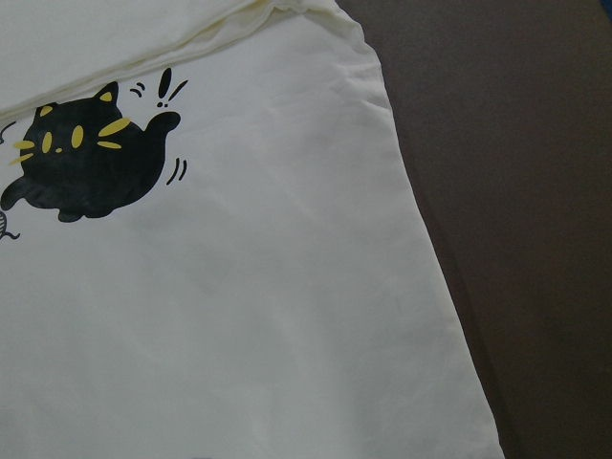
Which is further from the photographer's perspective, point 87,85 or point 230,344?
point 87,85

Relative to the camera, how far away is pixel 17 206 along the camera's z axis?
0.35 metres

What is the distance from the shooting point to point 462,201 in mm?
269

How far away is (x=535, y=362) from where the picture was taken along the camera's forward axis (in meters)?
0.23

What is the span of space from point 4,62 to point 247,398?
38.1 cm

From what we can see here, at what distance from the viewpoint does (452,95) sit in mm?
291

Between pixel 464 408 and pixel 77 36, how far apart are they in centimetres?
42.1

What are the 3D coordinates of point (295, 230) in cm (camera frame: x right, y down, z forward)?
(-0.7, 0.2, 28.8)

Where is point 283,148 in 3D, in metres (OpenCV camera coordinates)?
(-0.016, -0.055, 0.308)

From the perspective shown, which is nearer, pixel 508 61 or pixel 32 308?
pixel 508 61

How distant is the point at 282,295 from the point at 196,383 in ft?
0.25

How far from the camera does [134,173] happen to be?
33.2 centimetres

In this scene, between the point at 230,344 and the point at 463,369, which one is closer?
the point at 463,369

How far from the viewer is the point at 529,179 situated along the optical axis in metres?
0.26

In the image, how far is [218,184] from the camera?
0.31 meters

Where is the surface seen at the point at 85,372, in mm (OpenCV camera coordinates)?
(-146, 95, 291)

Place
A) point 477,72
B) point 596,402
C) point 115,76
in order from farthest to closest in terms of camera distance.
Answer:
1. point 115,76
2. point 477,72
3. point 596,402

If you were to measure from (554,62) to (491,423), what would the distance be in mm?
222

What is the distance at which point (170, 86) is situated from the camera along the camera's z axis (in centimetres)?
34.9

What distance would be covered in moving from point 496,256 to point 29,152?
1.199 ft

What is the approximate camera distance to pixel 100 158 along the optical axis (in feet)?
1.13

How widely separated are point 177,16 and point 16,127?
167mm

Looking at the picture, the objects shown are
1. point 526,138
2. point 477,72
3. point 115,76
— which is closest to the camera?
point 526,138
